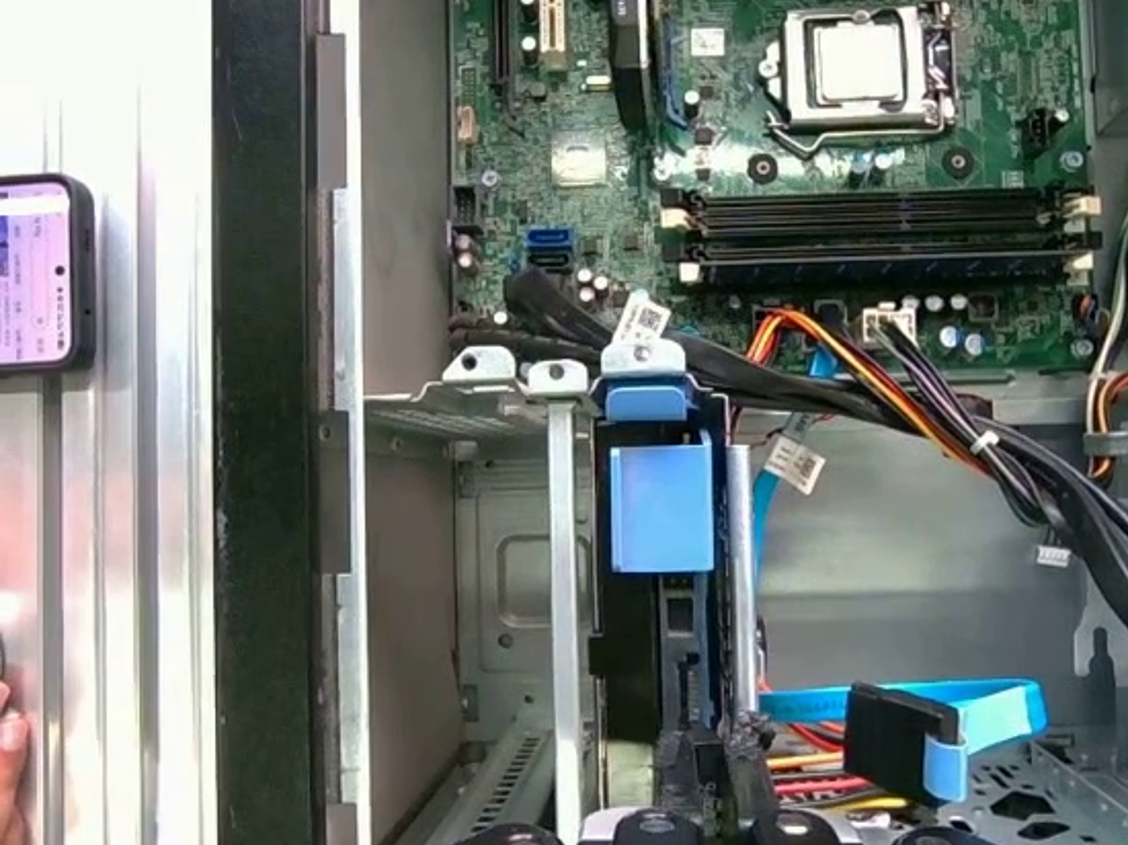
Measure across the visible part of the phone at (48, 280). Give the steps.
True size ≈ 7.9 cm
Opposite edges: (48, 173), (48, 370)
Size in the image = 370 - 173 = 197 px
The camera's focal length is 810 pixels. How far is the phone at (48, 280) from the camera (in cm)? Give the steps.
Distance = focal length * true size / size in the image = 810 * 7.9 / 197 = 32.5 cm
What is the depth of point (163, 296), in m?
0.333
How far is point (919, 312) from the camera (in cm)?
30.6
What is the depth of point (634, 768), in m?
0.171
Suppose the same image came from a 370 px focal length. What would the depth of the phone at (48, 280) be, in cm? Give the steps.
Distance = focal length * true size / size in the image = 370 * 7.9 / 197 = 14.8 cm
